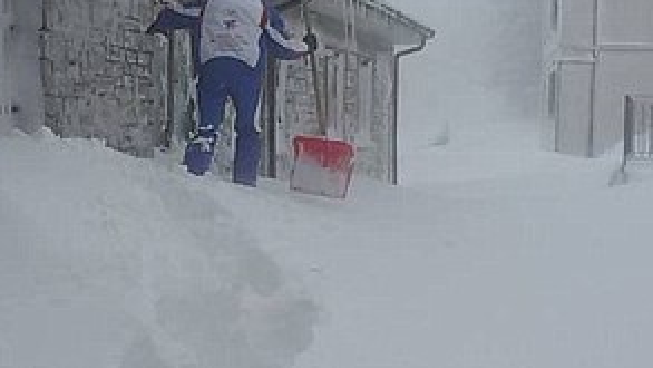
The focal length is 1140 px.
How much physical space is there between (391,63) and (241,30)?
34.2 feet

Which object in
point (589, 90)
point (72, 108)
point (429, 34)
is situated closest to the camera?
point (72, 108)

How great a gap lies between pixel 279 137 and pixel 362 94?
3.97 metres

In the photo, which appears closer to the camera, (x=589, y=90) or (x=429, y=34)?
(x=429, y=34)

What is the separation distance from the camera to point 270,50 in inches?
287

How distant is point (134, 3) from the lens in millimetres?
7744

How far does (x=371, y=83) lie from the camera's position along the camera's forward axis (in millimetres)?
15707

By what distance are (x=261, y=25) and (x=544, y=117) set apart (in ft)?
64.9

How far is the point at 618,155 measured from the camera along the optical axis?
17561mm

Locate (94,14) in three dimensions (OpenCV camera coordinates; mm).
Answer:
(-1455, -1065, 7099)

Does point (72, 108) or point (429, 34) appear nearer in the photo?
point (72, 108)

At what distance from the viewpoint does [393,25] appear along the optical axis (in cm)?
1381

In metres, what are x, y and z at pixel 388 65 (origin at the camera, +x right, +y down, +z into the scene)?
(0.92, -1.76, 17.04)

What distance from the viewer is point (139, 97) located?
25.8ft

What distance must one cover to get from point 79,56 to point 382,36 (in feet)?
29.4

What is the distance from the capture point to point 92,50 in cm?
709

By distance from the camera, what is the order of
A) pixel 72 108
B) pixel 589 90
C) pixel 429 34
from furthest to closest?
1. pixel 589 90
2. pixel 429 34
3. pixel 72 108

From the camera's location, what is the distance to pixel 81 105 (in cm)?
697

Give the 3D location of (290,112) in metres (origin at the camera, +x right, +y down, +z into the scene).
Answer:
(-0.37, -0.74, 11.89)

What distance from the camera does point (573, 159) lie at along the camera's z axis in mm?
19963

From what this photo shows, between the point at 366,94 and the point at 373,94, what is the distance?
0.44 m

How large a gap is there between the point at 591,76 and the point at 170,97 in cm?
1665
